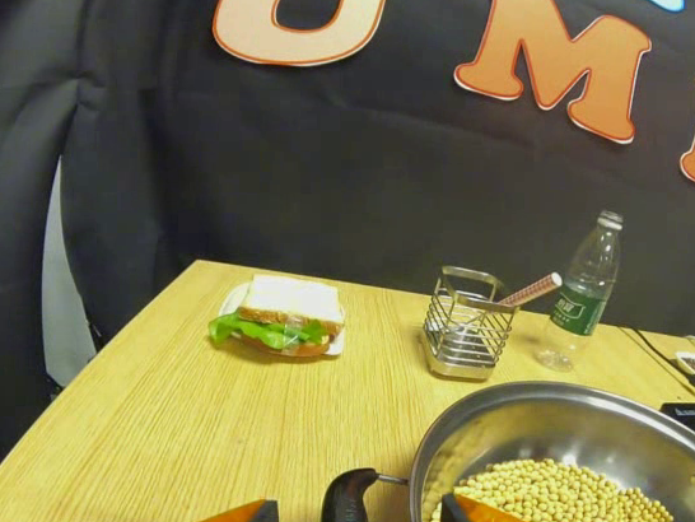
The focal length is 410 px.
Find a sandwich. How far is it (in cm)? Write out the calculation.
Location: (285, 318)
Opposite edges: (238, 307), (343, 326)
Size in the image = sqrt((343 - 238)^2 + (326 - 307)^2) = 107 px
Actual size: about 10.6 cm
Distance = focal length * actual size / size in the image = 410 * 10.6 / 107 = 40.6 cm
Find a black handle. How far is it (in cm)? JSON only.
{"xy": [341, 503], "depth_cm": 15.2}
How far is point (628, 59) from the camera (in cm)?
50.2
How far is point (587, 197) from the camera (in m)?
0.665
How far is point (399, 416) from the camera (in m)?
0.349
